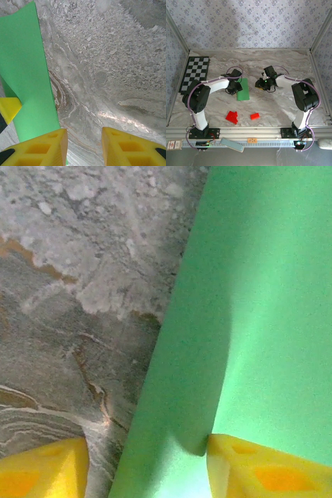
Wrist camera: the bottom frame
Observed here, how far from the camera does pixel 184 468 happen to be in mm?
96

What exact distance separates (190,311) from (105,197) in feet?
0.11

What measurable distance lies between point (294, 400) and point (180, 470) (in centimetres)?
4.4

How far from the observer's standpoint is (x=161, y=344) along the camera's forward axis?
8.4 centimetres

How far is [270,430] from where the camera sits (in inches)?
4.07

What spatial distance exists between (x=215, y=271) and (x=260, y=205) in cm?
1.9

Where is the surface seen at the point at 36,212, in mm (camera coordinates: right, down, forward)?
(-29, -27, 67)

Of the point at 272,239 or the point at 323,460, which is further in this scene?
the point at 323,460

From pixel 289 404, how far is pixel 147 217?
0.07 m

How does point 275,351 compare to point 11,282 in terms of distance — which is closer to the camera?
point 11,282

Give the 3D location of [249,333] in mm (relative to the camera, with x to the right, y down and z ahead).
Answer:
(23, 1, 86)

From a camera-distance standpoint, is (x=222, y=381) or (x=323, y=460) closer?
(x=222, y=381)

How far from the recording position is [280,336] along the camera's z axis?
3.58 inches

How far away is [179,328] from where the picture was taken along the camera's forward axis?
0.268 ft

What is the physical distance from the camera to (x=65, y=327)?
7.7 cm

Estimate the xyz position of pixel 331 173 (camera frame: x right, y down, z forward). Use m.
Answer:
(0.042, -0.040, 0.081)

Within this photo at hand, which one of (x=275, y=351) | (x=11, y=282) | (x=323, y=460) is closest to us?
(x=11, y=282)

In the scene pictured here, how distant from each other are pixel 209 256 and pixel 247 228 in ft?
0.04

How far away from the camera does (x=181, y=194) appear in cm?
7.6

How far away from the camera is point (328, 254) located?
8.8 centimetres

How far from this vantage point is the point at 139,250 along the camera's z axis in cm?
7.7

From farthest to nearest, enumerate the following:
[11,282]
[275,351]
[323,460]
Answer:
[323,460] → [275,351] → [11,282]

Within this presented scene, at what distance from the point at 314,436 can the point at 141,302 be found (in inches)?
3.23
